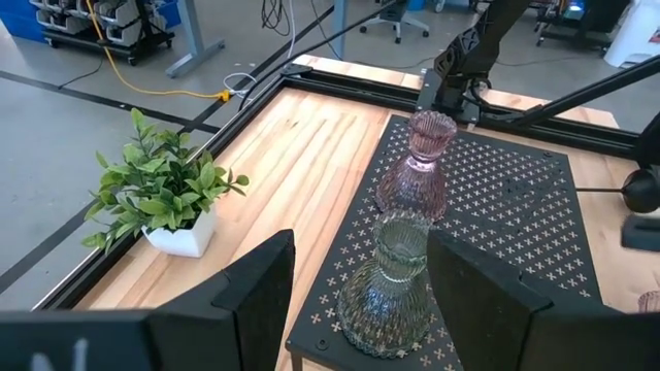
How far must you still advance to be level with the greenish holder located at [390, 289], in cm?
I'd say 8.4 centimeters.
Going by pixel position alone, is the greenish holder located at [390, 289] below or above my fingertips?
The greenish holder located at [390, 289] appears below the fingertips in the picture.
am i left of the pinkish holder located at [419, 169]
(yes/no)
Yes
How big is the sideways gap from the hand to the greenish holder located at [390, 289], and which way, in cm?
2.7 centimeters to the right, roughly.
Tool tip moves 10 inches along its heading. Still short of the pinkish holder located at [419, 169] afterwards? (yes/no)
No
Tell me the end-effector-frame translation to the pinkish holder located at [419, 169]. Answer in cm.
Shift 6.7 centimeters to the right, 3.1 centimeters down and 19.3 centimeters forward.
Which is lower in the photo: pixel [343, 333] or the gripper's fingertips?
Pixel [343, 333] is lower in the photo.
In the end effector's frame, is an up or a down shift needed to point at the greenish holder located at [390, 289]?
It's down.
